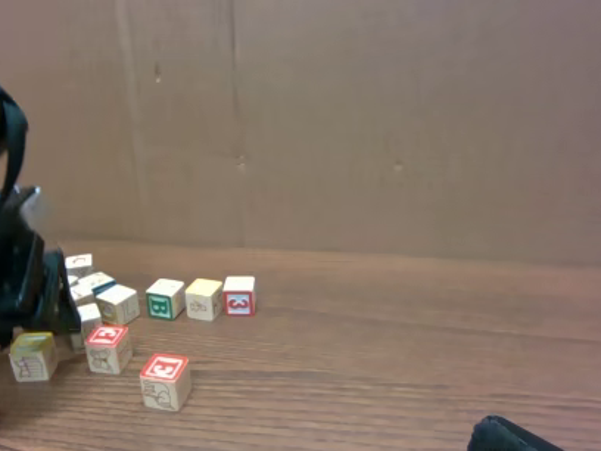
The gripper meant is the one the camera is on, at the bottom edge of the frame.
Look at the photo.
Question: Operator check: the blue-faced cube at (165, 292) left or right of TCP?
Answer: Left, that's it.

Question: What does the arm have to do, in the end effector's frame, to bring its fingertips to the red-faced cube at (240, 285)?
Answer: It's 0.004m to the left, 0.152m down and 0.364m forward in the gripper's frame.

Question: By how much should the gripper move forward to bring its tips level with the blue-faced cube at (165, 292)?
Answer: Still 0.357m.

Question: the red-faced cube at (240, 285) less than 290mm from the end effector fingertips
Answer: nope

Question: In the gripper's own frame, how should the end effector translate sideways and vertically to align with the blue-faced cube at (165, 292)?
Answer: You'd move 0.080m to the left and 0.157m down.

